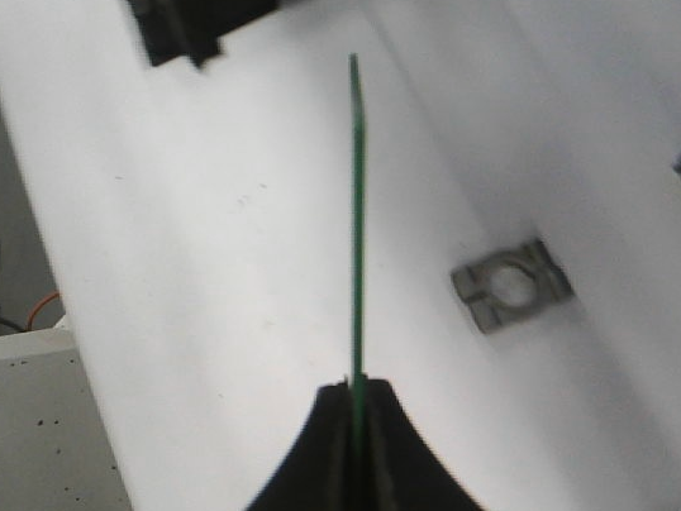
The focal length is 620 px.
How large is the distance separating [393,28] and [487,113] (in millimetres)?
85

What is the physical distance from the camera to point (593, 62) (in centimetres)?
37.3

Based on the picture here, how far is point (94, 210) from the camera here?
1.296 ft

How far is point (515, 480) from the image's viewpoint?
0.318 m

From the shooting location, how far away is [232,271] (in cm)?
37.1

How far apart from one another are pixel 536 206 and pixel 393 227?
81 mm

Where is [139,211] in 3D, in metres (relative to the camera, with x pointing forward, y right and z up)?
(0.390, -0.125, 0.027)

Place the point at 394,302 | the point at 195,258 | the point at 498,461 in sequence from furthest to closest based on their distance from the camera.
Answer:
the point at 195,258
the point at 394,302
the point at 498,461

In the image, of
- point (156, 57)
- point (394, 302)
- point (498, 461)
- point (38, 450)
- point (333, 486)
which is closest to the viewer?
point (333, 486)

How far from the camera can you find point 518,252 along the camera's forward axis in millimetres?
339

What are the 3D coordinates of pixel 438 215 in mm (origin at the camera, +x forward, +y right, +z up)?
(361, 57, 23)

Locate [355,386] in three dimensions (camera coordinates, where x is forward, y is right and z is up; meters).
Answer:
(0.110, 0.003, -0.023)

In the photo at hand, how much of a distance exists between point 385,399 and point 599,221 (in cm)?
28.2

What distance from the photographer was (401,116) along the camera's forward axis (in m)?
0.382

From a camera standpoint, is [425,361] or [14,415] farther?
[14,415]

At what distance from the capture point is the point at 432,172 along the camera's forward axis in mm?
369

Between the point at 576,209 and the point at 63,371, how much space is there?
67.8cm

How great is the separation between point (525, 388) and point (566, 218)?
98mm

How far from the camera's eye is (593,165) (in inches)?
14.01

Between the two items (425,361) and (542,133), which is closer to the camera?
(425,361)

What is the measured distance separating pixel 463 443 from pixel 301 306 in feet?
0.379

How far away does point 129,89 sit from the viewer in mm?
415

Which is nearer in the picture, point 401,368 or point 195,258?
point 401,368
